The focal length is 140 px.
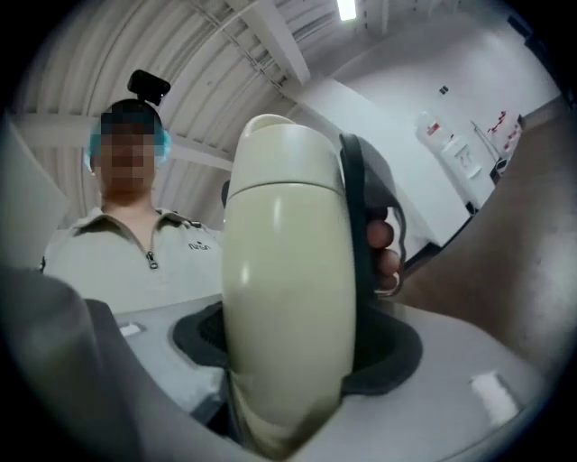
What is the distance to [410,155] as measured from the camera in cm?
100.3

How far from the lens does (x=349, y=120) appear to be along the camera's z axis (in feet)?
3.829

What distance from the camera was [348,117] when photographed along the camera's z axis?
1163mm

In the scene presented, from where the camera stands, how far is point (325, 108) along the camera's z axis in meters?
1.233

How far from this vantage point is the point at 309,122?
1.560 metres

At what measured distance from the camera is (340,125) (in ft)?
3.992
